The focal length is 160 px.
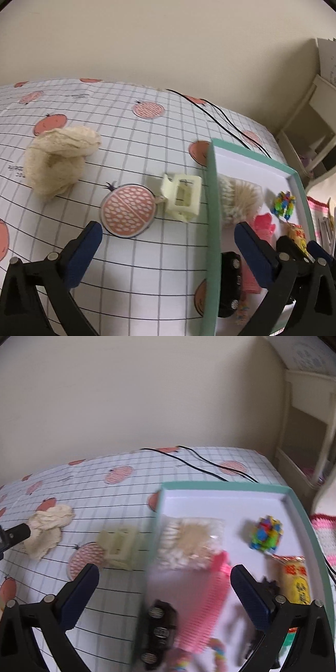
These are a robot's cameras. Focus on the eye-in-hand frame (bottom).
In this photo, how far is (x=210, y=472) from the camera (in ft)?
1.064

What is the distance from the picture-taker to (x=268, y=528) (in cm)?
16.5

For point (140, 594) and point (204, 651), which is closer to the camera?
point (204, 651)

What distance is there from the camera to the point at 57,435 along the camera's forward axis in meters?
0.415

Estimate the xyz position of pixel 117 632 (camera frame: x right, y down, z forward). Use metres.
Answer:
(-0.055, 0.138, 0.124)

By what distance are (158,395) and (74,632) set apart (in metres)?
0.515

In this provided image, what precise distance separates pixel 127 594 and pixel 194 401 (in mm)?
456

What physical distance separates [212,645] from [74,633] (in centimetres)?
15.6

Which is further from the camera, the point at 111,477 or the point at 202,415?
the point at 202,415

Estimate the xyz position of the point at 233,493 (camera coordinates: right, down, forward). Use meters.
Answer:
(0.108, -0.019, 0.249)

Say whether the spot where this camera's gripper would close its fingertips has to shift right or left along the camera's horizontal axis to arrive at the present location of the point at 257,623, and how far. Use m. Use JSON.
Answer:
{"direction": "right", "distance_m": 0.051}

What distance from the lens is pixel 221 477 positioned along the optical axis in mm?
309

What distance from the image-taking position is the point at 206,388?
1.103ft

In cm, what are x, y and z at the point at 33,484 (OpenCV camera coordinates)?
(-45.9, -7.9, 39.7)

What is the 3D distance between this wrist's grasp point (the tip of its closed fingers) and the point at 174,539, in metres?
0.056

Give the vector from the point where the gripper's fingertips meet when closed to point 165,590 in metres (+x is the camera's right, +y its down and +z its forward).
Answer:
(0.000, 0.047, 0.032)

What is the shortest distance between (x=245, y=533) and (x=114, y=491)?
246 mm

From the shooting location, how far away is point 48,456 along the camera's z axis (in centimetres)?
46.0

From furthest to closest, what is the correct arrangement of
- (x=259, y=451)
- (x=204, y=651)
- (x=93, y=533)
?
(x=259, y=451) → (x=93, y=533) → (x=204, y=651)

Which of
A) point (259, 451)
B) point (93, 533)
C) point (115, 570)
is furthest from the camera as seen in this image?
point (259, 451)

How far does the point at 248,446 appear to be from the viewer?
1.432 feet

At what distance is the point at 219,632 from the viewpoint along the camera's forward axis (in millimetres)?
116

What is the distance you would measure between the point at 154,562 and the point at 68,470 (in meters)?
0.407

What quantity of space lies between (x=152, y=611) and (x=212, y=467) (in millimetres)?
305

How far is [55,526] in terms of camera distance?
0.212 metres

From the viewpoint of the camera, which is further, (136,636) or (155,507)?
(155,507)

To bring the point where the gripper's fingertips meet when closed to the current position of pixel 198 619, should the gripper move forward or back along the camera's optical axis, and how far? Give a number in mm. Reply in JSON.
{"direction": "back", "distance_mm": 18}
